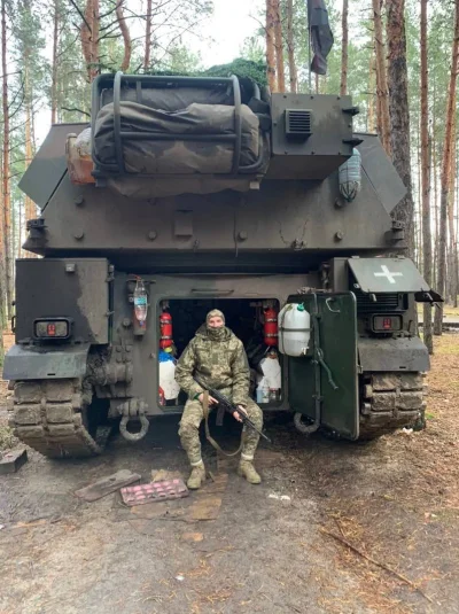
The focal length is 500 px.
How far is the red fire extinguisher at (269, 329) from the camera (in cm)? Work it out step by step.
Opposite edges: (270, 306), (270, 346)
Actual span: about 35.5 cm
Apparent span = 346 - 306 = 40 px
Depth = focal length * actual span / apparent span = 500 * 35.5 / 40 = 443.8 cm
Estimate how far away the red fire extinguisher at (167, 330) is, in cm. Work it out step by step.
Opposite edges: (166, 310), (166, 348)
Actual span: about 32.2 cm
Apparent span = 348 - 310 = 38 px
Depth = focal length * actual span / apparent span = 500 * 32.2 / 38 = 423.7 cm
